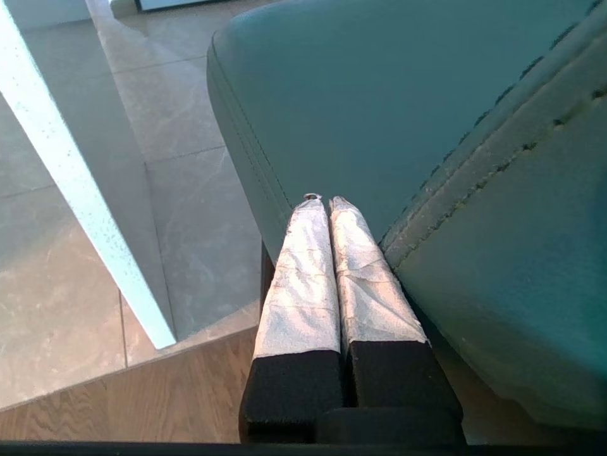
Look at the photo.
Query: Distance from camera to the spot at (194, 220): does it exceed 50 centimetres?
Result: Yep
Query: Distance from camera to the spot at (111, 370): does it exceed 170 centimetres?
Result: Nope
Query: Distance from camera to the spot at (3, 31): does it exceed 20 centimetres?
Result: Yep
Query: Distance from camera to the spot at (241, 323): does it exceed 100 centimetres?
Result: Nope
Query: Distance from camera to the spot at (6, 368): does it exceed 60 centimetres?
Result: Yep
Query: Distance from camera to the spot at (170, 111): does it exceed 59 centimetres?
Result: Yep
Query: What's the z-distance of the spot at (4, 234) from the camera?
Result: 99.7 centimetres.
